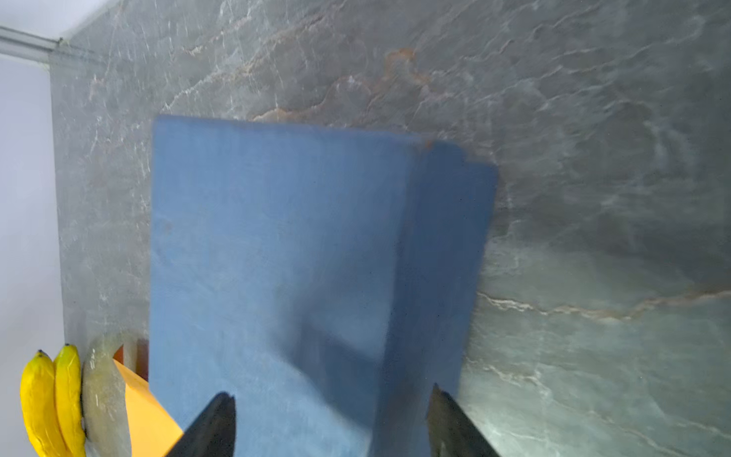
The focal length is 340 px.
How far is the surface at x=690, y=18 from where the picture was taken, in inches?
It's 4.2 inches away.
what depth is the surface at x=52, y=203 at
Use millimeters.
514 millimeters from the camera.
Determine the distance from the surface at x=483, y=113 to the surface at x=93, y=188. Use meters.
About 0.476 meters, straight-line.
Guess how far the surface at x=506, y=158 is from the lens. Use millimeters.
Around 136 millimeters.
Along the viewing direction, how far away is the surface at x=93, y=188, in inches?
The depth is 15.7 inches.
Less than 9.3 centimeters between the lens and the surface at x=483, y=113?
no
